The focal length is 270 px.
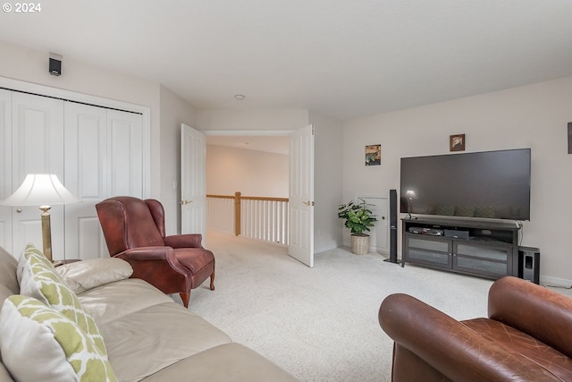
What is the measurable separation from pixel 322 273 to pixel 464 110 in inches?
114

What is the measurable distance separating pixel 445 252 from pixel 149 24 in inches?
154

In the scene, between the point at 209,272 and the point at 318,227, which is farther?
the point at 318,227

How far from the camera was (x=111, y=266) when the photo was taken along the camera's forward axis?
68.7 inches

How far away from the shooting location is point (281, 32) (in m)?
2.07

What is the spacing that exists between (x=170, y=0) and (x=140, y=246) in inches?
78.2

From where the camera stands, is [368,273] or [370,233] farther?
[370,233]

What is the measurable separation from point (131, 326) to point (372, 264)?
127 inches

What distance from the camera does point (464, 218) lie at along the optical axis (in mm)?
3602

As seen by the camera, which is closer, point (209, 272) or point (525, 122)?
point (209, 272)

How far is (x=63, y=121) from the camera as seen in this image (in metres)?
2.56

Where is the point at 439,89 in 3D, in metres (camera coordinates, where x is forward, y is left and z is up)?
(3.29, -1.90, 1.25)

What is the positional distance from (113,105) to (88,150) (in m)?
0.55

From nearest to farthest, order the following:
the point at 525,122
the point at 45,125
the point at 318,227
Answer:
the point at 45,125
the point at 525,122
the point at 318,227

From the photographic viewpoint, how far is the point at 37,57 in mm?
2395

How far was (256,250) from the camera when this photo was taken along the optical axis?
4629 millimetres

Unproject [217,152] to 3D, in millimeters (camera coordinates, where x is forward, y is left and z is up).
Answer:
(7504, 1930, 1085)

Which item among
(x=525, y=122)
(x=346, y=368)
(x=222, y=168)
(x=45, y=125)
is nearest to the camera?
(x=346, y=368)

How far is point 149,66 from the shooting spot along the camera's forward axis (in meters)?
2.69

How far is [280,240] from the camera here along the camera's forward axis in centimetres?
505

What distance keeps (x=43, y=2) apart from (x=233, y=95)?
6.41 feet

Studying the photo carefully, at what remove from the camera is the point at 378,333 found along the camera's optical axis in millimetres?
1988

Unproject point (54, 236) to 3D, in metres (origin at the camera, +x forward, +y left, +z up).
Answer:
(2.52, 2.20, -0.43)
